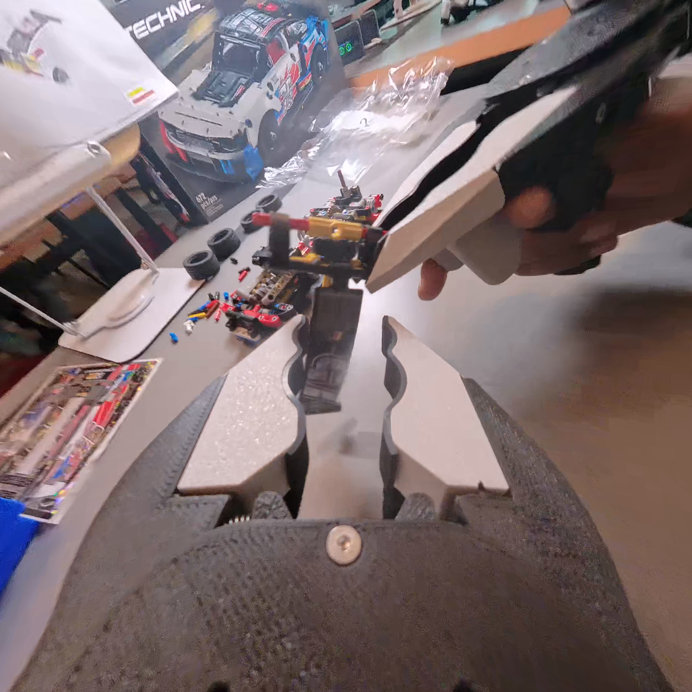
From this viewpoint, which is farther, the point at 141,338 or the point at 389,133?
the point at 389,133

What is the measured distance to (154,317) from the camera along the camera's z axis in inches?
15.07

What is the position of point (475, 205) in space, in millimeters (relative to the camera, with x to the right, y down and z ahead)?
(50, -54, 112)

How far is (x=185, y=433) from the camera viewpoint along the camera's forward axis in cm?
7.4

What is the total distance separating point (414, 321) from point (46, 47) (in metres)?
0.473

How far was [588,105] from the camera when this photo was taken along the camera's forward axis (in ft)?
0.315

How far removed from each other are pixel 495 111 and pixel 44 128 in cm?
42.3

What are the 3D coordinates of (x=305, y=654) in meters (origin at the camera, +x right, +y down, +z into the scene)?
(-0.006, 0.042, 0.039)

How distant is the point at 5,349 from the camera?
57.34 inches

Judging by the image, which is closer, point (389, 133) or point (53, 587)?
point (53, 587)

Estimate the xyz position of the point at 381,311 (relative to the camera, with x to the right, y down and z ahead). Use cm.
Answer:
(3.1, -3.1, 25.7)

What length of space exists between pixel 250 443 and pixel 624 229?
206 millimetres

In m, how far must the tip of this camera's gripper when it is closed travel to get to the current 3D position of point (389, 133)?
0.426

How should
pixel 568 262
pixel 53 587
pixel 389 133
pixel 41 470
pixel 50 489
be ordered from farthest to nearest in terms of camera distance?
pixel 389 133 → pixel 41 470 → pixel 50 489 → pixel 53 587 → pixel 568 262

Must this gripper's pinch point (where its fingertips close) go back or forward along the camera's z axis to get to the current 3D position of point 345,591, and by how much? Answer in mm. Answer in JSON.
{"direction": "back", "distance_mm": 108}

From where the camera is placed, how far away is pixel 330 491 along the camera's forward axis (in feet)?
0.586

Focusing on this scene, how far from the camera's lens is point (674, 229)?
0.682 feet

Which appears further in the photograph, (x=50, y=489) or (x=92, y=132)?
(x=92, y=132)

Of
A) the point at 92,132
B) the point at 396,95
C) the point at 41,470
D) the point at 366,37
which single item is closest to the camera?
the point at 41,470

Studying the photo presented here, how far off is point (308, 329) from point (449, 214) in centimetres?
7.5

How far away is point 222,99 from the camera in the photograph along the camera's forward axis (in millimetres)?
468

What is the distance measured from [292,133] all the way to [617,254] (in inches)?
22.21

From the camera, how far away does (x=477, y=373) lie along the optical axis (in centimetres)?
19.2

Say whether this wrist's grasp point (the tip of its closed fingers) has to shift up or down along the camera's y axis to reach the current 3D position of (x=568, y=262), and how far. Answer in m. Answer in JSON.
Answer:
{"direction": "up", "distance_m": 0.033}

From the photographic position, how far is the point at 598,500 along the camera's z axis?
5.33 inches

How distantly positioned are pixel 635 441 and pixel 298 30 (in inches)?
27.54

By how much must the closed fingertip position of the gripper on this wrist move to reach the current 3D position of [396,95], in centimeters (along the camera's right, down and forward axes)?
(8.6, -41.3, 34.3)
